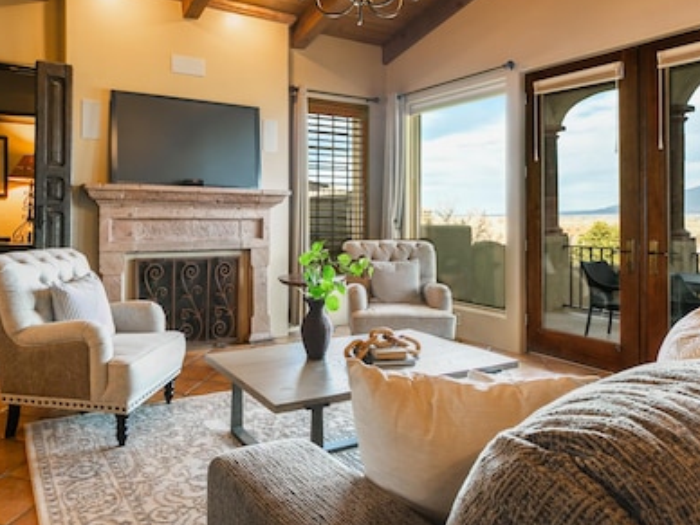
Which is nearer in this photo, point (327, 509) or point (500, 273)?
point (327, 509)

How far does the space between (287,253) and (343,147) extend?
53.1 inches

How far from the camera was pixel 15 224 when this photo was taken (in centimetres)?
413

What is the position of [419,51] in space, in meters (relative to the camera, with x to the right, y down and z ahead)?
(0.66, -2.11, 5.24)

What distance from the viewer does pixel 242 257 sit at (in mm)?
4625

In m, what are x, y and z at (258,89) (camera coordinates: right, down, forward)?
(-0.85, -1.59, 4.62)

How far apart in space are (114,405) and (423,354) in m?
1.49

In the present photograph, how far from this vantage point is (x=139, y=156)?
3.95 meters

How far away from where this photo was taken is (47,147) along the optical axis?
11.3ft

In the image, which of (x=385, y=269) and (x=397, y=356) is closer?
(x=397, y=356)

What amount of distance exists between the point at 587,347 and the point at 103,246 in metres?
3.74

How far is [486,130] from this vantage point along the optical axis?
16.1 feet

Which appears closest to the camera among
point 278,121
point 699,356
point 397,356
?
point 699,356

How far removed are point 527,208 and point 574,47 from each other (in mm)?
1265

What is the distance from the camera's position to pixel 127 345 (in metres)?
2.56

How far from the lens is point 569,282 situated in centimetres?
443

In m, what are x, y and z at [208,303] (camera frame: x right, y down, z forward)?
(-1.25, 0.36, 4.48)

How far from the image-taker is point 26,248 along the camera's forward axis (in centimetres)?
372

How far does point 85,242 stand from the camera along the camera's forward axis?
3.86 meters

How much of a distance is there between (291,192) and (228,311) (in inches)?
48.7

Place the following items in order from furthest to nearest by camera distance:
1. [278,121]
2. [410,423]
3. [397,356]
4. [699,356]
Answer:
1. [278,121]
2. [397,356]
3. [699,356]
4. [410,423]

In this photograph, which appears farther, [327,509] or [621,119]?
[621,119]

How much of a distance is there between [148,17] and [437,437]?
4.26 metres
